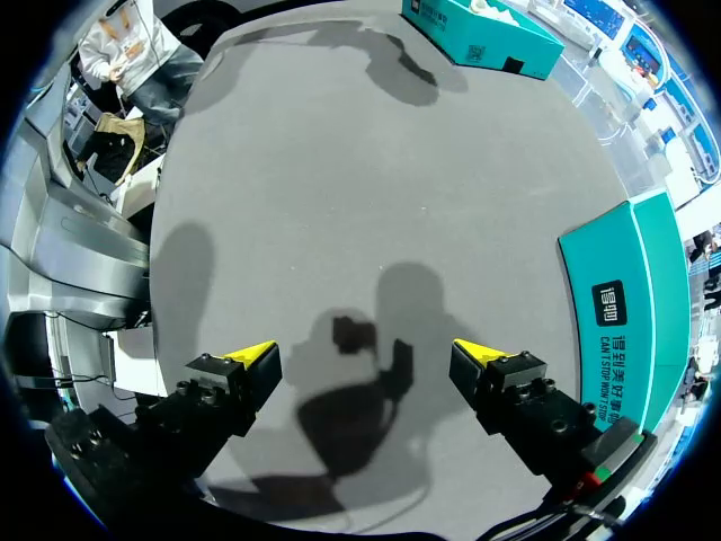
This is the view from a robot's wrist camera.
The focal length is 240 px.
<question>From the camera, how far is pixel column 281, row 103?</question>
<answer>32.6 cm</answer>
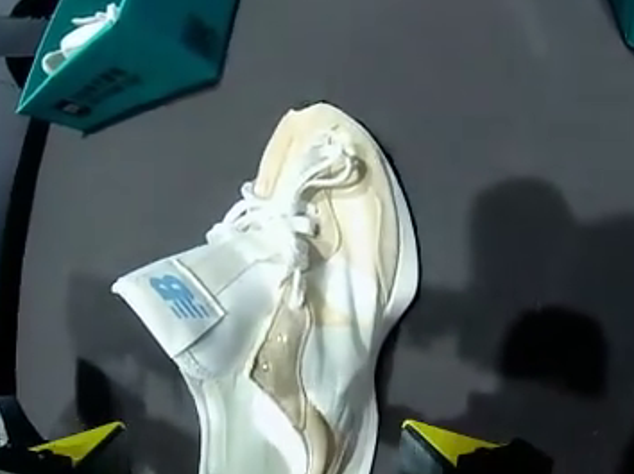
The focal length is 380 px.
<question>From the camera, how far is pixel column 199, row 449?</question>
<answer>32.0 cm</answer>
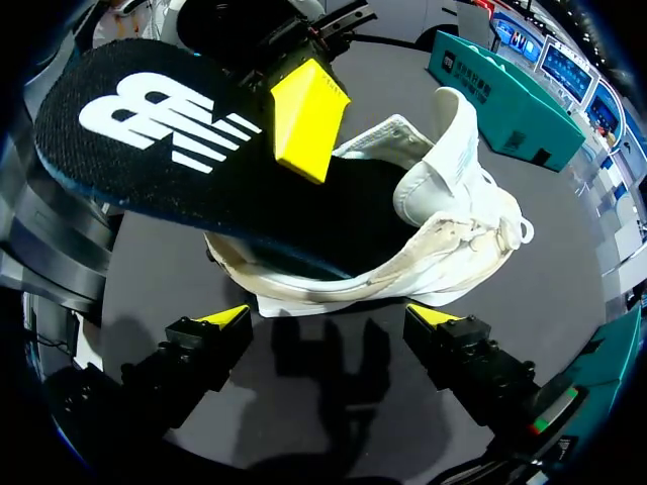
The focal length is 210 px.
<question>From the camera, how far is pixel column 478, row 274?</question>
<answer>14.2 cm</answer>
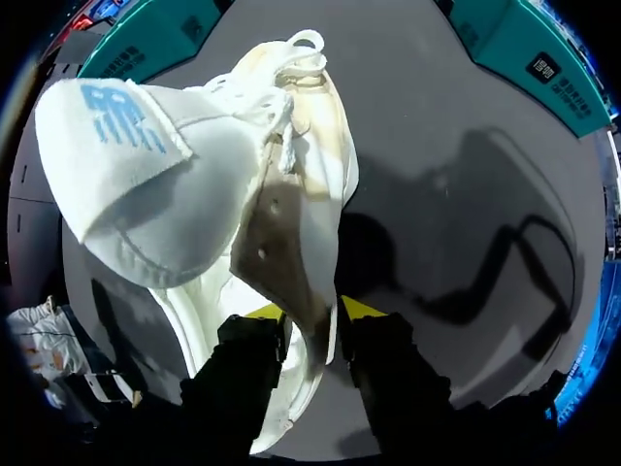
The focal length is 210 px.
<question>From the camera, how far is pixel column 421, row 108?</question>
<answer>15.6 cm</answer>
